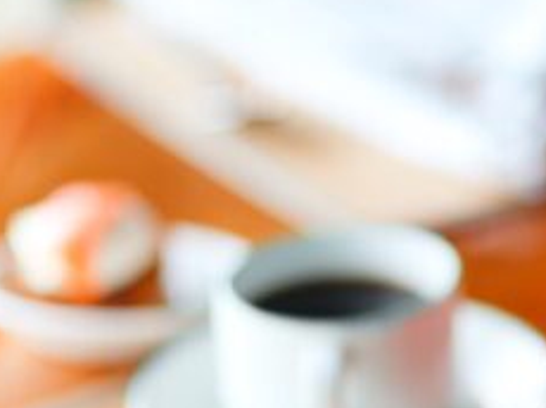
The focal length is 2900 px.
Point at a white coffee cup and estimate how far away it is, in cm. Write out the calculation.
Location: (343, 349)
Edges: (219, 390), (456, 297)
Size in the image = sqrt((456 - 219)^2 + (390 - 297)^2) = 255 px
Actual size ≈ 9.1 cm
Depth = focal length * actual size / size in the image = 2900 * 9.1 / 255 = 103.5 cm
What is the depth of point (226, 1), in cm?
142.1
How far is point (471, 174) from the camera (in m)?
1.300
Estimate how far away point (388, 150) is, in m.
1.330
